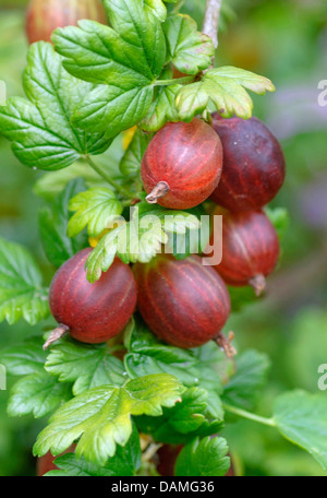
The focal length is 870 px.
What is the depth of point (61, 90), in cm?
20.6
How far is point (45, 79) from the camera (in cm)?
20.7
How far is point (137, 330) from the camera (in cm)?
21.4
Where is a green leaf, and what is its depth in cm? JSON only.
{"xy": [106, 416], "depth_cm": 18.6}
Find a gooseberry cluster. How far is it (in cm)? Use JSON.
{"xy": [185, 282], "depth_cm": 20.5}
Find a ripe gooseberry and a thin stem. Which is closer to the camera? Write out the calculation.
Ripe gooseberry: at (92, 300), depth ≈ 19.9 cm
Thin stem: at (250, 415), depth ≈ 23.4 cm
Comparison: 19.9 < 23.4
Closer to the camera: ripe gooseberry
